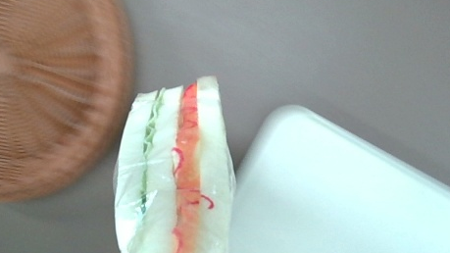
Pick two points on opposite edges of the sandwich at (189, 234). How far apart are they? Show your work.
Physical span ≈ 4.3 cm
Edge pixels: (117, 236), (229, 233)
Span in the image = sqrt((229 - 117)^2 + (236 - 233)^2) = 112 px
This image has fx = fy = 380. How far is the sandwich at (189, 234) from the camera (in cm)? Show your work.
Distance = focal length * physical span / span in the image = 380 * 4.3 / 112 = 14.6 cm
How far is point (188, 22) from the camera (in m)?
0.41
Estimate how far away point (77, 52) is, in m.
0.40
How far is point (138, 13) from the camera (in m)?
0.40
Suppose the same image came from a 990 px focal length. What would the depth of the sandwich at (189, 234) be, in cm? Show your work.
Distance = focal length * physical span / span in the image = 990 * 4.3 / 112 = 38.0 cm
